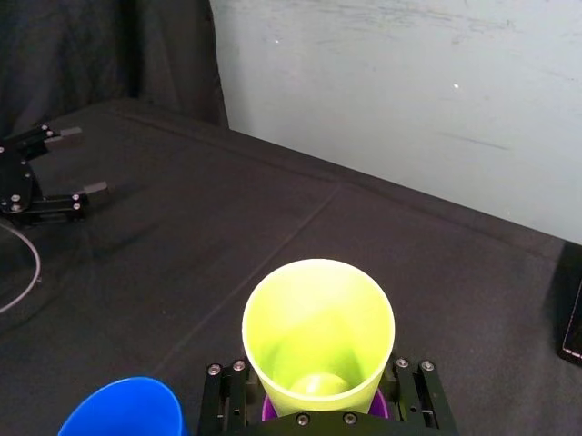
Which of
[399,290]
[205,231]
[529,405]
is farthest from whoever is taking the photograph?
[205,231]

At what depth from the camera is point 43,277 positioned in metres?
0.377

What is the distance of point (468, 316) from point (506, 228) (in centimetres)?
13.8

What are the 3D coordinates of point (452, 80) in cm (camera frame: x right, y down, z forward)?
(26.7, -24.3, 60.1)

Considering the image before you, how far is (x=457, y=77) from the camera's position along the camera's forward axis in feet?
1.945

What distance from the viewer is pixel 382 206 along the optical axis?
436mm

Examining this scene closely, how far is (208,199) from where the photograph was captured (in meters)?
0.469

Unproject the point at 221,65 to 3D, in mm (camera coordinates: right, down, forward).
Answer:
(-192, -416, 936)

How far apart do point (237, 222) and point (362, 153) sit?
46.5 cm

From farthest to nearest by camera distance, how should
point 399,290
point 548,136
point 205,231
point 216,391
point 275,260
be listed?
point 548,136 > point 205,231 > point 275,260 > point 399,290 > point 216,391

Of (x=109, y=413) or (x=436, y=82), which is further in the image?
(x=436, y=82)

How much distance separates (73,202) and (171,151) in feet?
0.953

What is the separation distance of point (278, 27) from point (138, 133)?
378mm

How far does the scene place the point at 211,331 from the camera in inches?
12.48

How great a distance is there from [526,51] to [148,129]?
0.618 metres

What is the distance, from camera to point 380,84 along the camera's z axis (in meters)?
0.688

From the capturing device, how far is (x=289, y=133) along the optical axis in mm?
916

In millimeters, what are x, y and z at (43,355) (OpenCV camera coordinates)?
(-218, 114, 307)

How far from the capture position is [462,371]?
276 millimetres

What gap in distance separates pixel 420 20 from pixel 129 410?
0.654 m

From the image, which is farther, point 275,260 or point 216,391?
point 275,260

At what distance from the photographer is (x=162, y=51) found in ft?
2.392

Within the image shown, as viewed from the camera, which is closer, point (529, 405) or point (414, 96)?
point (529, 405)
